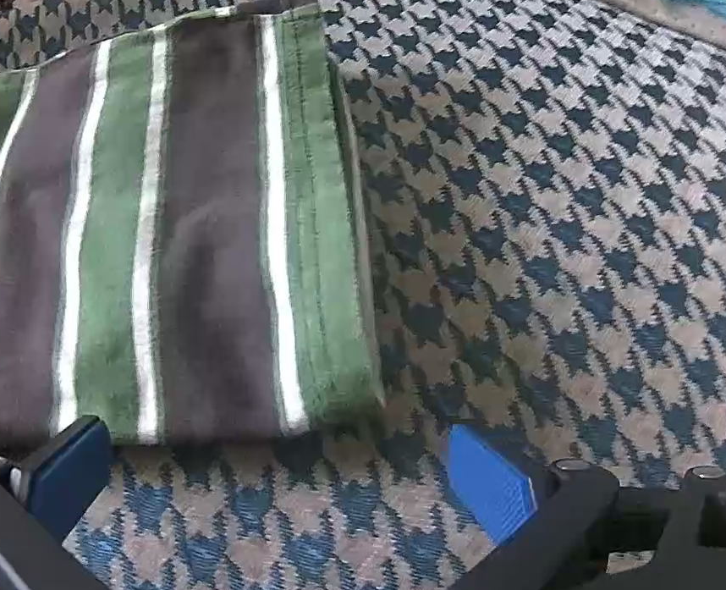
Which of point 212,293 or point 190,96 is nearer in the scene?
point 212,293

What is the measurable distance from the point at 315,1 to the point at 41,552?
259 millimetres

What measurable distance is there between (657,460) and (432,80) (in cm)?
20.1

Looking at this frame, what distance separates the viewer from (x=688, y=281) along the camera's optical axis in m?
0.23

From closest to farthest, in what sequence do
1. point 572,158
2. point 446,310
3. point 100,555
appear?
point 100,555 → point 446,310 → point 572,158

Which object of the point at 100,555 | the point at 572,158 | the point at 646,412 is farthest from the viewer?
the point at 572,158

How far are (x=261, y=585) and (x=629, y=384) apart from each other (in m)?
0.14

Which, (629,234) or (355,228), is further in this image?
(629,234)

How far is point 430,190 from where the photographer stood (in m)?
0.26

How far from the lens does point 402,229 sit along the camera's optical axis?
0.25 meters

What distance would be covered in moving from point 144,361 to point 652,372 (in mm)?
176

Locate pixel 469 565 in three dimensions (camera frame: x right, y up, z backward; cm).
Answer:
(3.4, -8.0, -17.7)

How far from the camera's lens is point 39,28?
320 millimetres

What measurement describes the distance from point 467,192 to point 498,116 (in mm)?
51

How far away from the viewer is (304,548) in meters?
0.18

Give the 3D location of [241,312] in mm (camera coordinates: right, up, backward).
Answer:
(-39, -6, -201)

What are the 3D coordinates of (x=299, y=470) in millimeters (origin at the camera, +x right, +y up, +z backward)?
(-19, -56, -196)

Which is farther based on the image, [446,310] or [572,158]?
[572,158]

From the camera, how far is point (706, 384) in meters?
0.21

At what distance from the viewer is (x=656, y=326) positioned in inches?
8.68

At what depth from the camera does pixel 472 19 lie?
32.5 cm

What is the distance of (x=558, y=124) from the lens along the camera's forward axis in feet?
0.91

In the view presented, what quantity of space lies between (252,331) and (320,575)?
0.259ft
